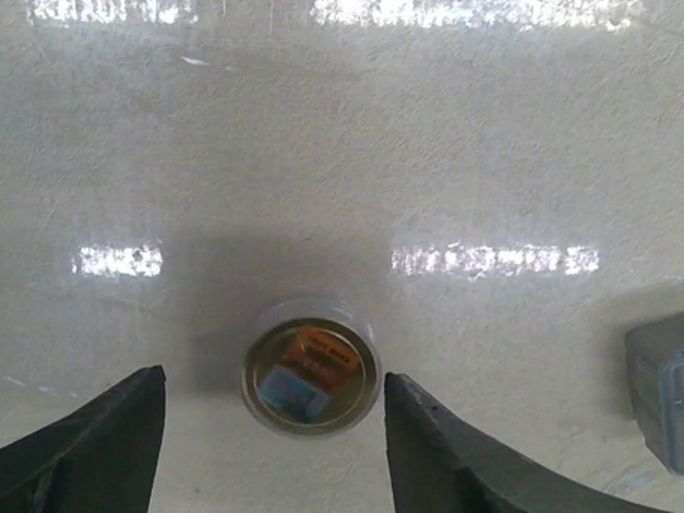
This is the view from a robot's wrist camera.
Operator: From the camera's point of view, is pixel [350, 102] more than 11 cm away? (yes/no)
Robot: Yes.
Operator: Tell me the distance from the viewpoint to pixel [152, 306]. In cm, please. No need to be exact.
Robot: 16 cm.
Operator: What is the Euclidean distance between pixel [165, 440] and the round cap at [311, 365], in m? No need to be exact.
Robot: 0.06 m.
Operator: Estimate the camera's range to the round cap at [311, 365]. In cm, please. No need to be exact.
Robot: 15 cm.
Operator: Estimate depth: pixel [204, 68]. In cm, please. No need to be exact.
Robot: 15 cm.
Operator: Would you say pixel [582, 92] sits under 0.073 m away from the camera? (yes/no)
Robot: No.
